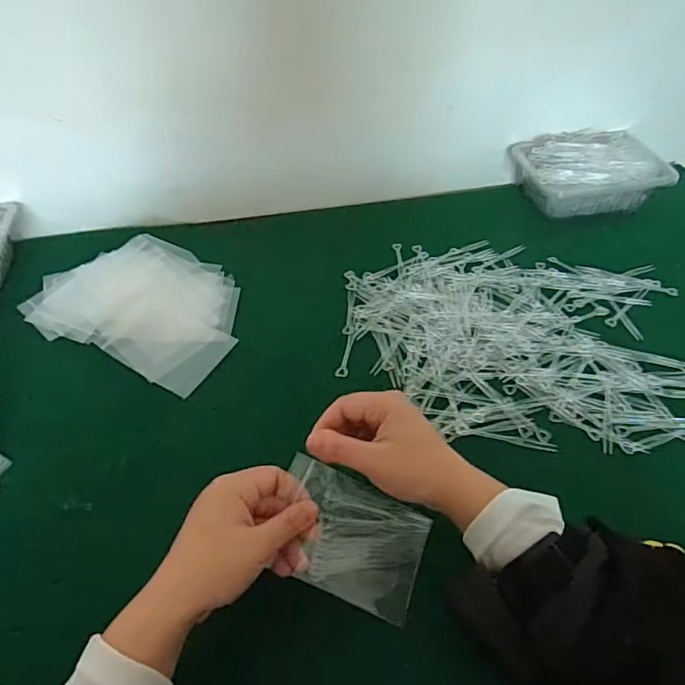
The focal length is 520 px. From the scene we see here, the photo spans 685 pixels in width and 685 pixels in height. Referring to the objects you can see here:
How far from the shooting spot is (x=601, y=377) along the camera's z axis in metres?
0.48

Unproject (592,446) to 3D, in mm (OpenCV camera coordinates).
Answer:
(219, 91, 442)

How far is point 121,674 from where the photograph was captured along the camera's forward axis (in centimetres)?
28.5

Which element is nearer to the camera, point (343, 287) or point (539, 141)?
point (343, 287)

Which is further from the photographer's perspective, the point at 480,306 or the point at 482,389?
the point at 480,306

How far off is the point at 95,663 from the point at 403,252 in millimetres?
491

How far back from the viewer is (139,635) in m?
0.30

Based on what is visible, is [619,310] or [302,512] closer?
[302,512]

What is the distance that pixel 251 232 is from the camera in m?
0.67

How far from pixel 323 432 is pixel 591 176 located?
488mm

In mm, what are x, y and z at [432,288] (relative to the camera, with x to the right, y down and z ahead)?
(101, -60, 576)

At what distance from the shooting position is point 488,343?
1.688 ft

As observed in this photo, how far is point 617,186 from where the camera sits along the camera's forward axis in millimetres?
621

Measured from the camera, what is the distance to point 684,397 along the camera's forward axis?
1.522 feet

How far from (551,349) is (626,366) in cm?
7.1

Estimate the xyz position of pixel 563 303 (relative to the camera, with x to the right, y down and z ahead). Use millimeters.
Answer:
(243, -43, 559)

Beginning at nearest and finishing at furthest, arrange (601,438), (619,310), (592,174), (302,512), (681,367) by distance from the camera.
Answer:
(302,512) → (601,438) → (681,367) → (619,310) → (592,174)

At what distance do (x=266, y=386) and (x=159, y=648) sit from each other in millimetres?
249

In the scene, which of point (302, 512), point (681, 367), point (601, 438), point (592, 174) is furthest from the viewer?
point (592, 174)

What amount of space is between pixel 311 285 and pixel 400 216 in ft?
0.60

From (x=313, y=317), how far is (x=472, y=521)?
11.69 inches

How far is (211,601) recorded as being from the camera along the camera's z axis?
320mm

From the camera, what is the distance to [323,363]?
520mm
